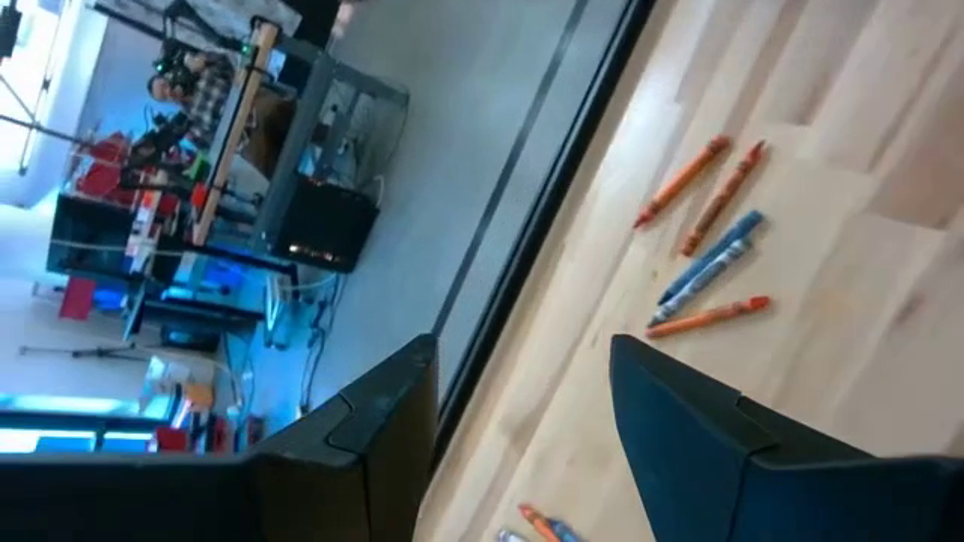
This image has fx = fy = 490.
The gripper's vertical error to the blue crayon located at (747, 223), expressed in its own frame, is 2.3 centimetres down.
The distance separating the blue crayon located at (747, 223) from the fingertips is 27.4 centimetres.
